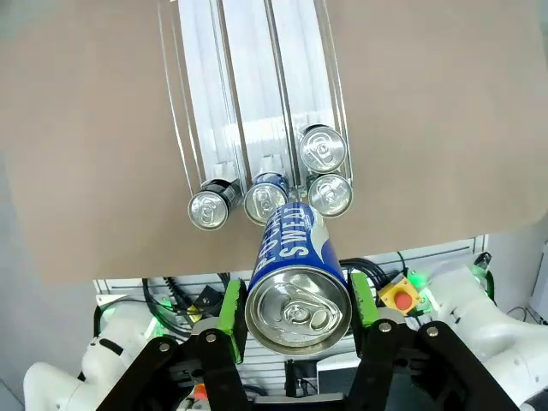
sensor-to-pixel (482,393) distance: 0.066 m
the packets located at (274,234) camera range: can't see any packets
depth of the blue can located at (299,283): 0.128 m
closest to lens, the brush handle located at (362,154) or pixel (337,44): brush handle not visible
